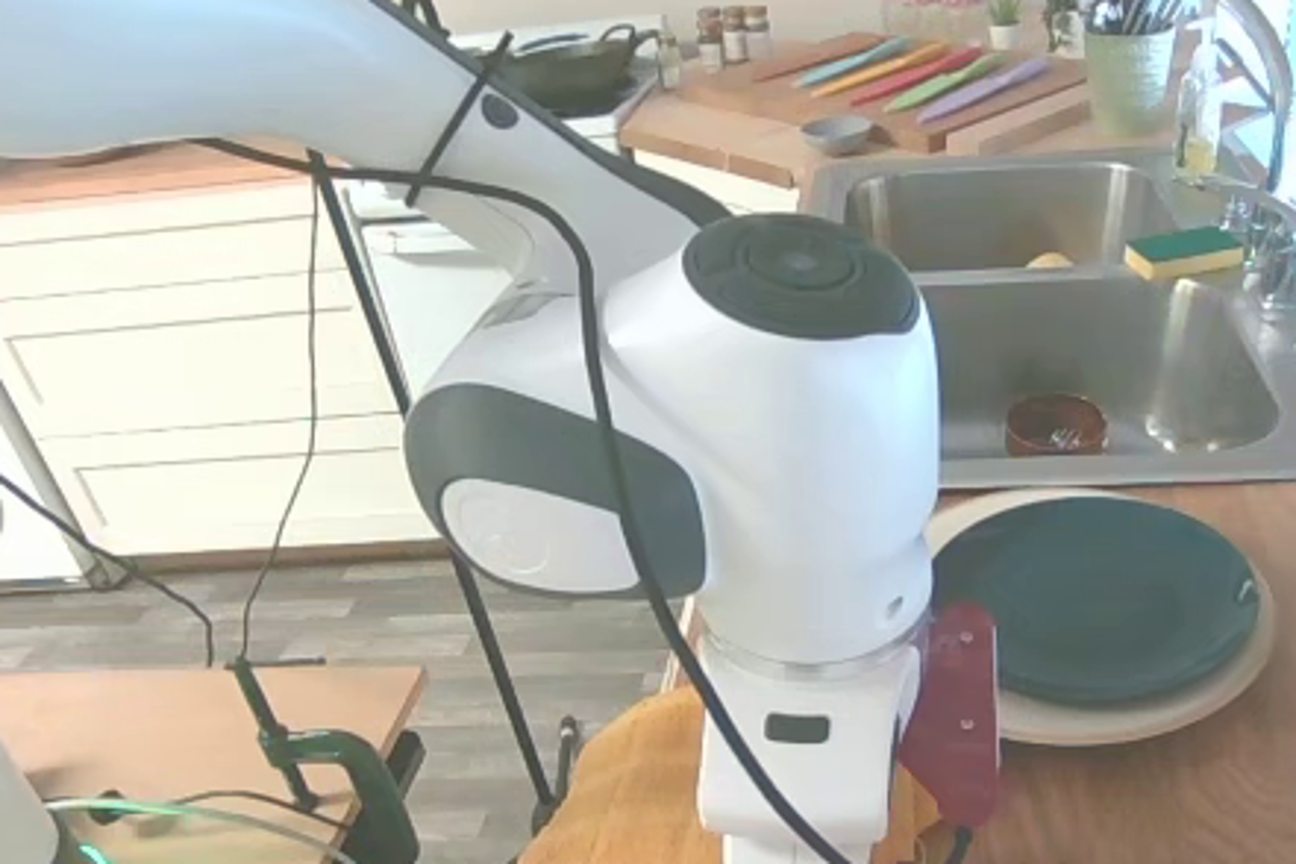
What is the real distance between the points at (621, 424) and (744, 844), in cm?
15.2
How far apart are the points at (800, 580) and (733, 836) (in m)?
0.096
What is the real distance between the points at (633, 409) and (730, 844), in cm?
15.5
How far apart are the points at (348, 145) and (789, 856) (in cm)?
30.5
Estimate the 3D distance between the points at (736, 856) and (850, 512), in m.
0.131
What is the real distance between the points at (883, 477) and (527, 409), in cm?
11.0
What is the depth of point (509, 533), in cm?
36.5
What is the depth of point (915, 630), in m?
0.402
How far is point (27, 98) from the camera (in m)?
0.331
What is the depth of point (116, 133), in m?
0.364
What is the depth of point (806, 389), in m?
0.323
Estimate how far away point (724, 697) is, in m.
0.397
